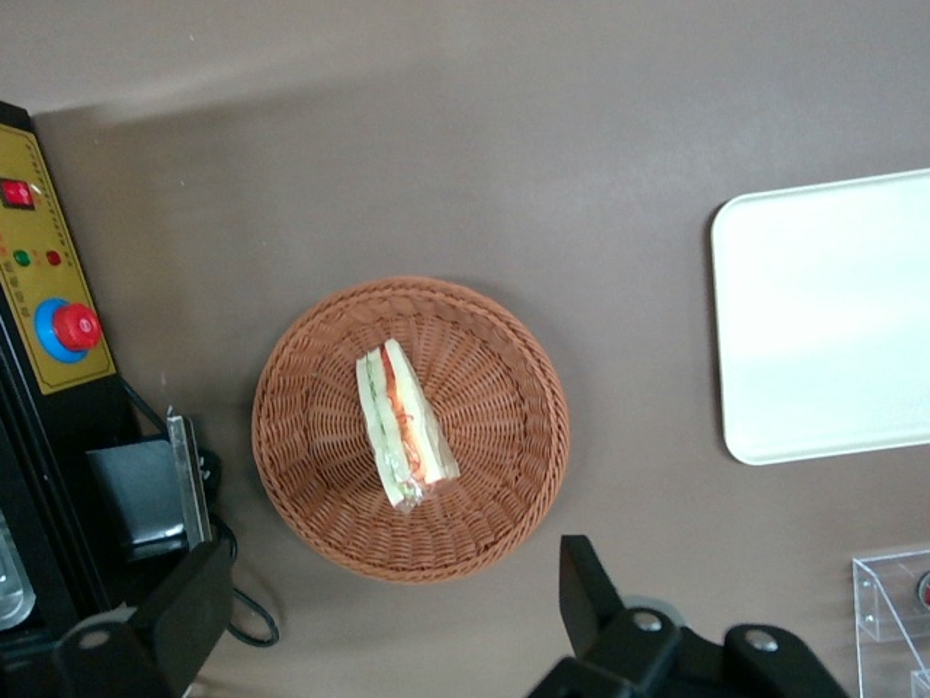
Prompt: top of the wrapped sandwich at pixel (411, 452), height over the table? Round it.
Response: 5 inches.

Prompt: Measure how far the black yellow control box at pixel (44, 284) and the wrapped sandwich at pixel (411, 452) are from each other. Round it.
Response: 14 inches.

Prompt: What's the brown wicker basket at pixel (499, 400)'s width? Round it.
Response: 11 inches.

